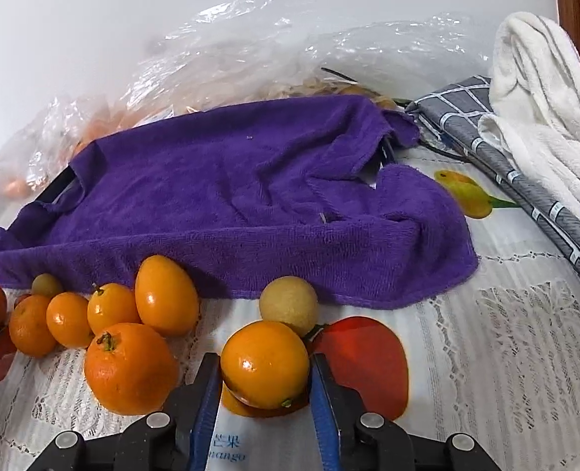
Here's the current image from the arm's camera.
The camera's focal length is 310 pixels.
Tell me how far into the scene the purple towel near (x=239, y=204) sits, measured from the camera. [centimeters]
About 20.6 cm.
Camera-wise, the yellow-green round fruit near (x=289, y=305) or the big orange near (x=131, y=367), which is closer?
It's the big orange.
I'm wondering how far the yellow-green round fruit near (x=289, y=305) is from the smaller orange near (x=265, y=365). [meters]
Roughly 0.033 m in a straight line.
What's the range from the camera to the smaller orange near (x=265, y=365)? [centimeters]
Its depth is about 9.8 cm.
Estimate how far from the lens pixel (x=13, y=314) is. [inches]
Close to 5.2 in.
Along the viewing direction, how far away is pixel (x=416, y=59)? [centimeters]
26.1 cm from the camera.
